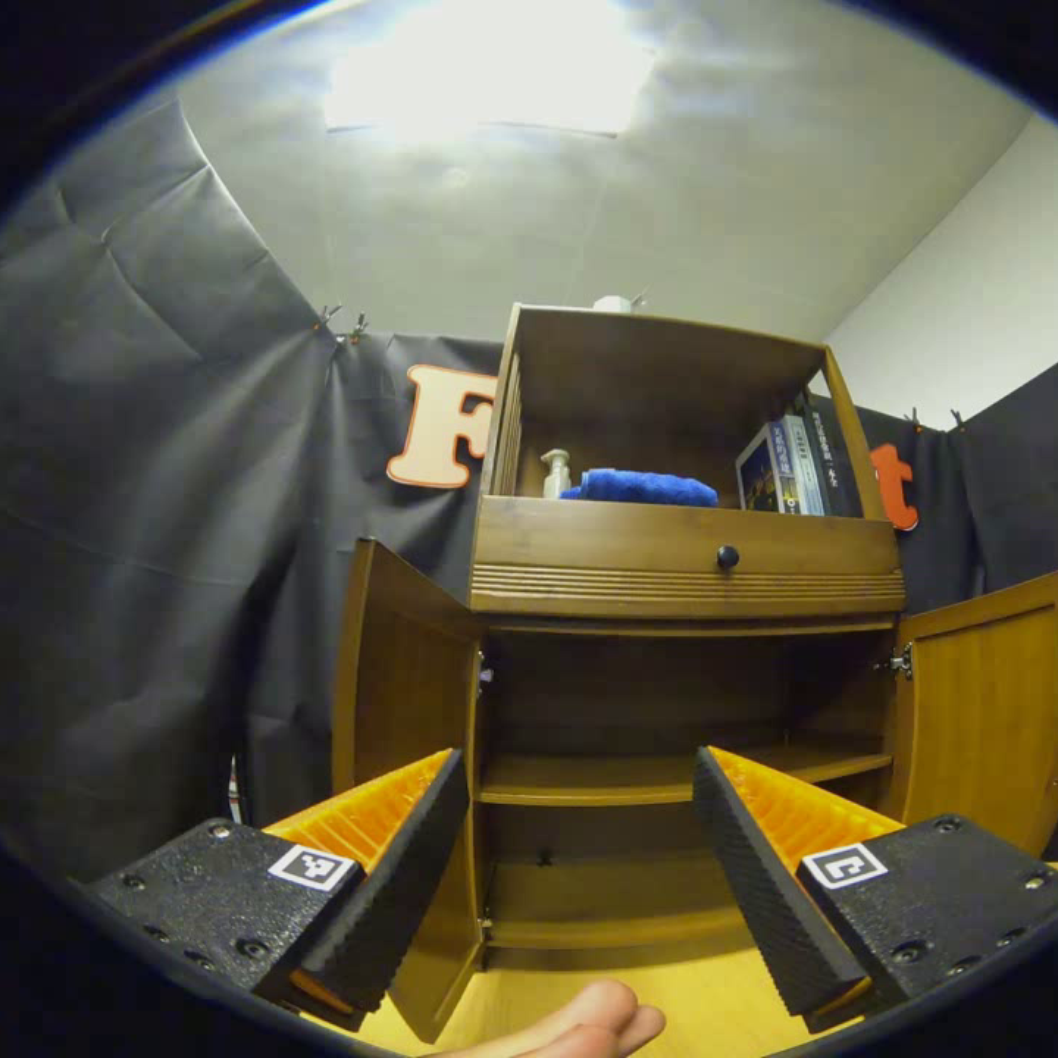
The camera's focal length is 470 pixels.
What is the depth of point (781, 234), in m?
1.712
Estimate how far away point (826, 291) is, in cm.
199.7
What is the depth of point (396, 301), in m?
2.139
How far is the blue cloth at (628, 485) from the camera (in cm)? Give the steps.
Physical size ≈ 17.1 cm
Edge pixels: (581, 483), (715, 491)
Apparent size = sqrt((715 - 581)^2 + (491 - 483)^2) = 134 px
Distance = focal length * physical size / apparent size = 470 * 17.1 / 134 = 60.0 cm
